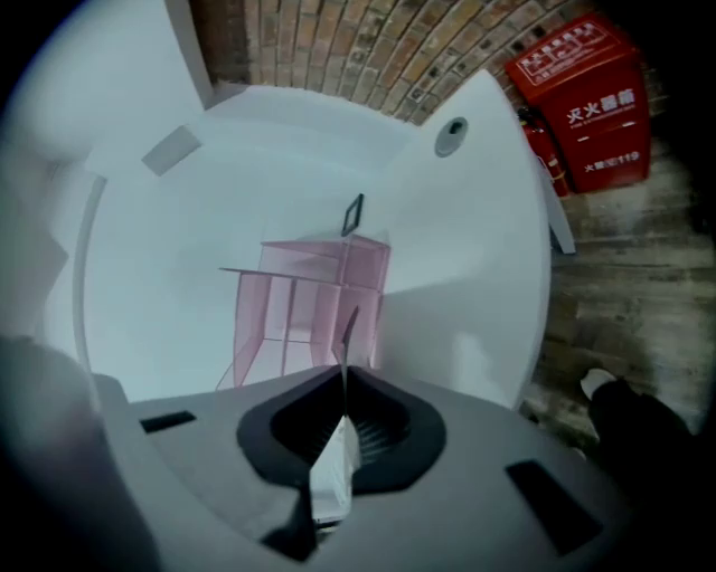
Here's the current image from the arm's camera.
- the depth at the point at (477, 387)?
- 4.4 in
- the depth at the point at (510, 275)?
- 4.1 in
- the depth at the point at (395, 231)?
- 11.4 in
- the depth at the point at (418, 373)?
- 7.3 in
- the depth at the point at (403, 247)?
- 10.3 in
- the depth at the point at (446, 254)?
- 6.9 in
